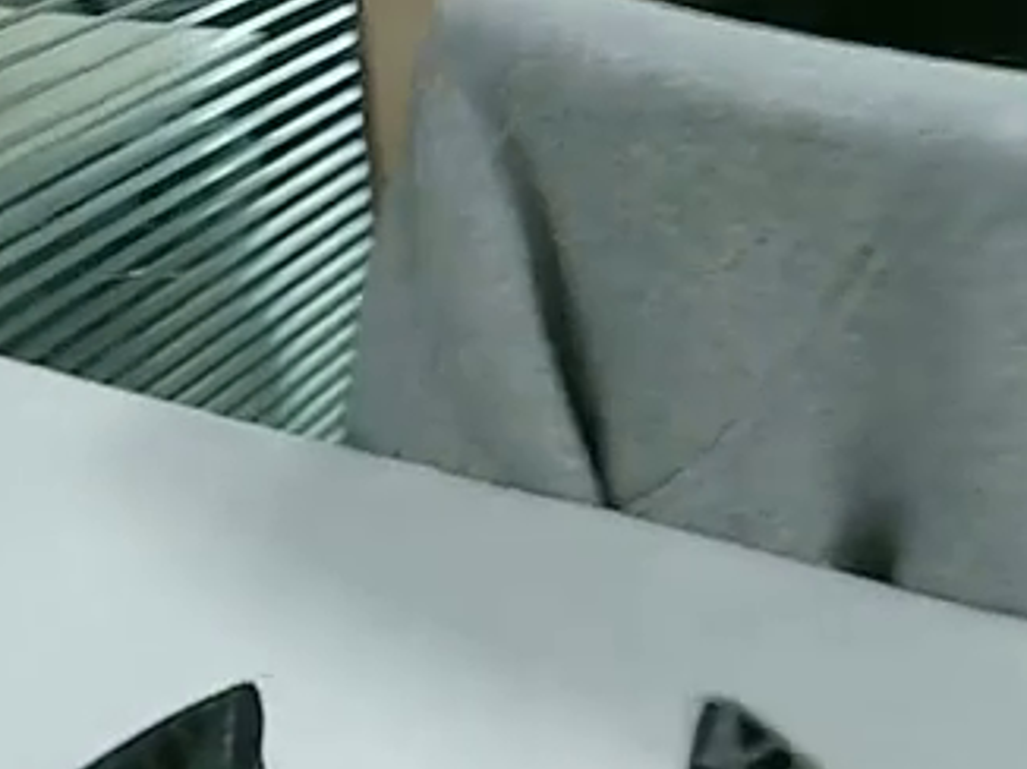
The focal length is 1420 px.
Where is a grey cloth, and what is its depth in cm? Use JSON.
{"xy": [905, 313], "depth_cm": 44.3}
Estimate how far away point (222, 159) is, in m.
0.99
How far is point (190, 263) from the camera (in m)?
1.00
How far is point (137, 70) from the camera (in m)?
0.91
